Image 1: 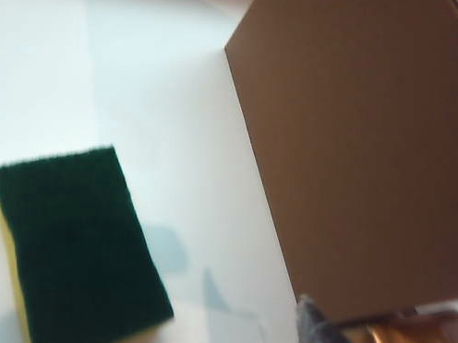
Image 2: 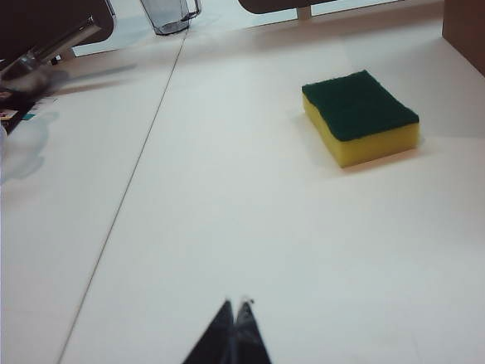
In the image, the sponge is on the right.
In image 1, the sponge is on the left.
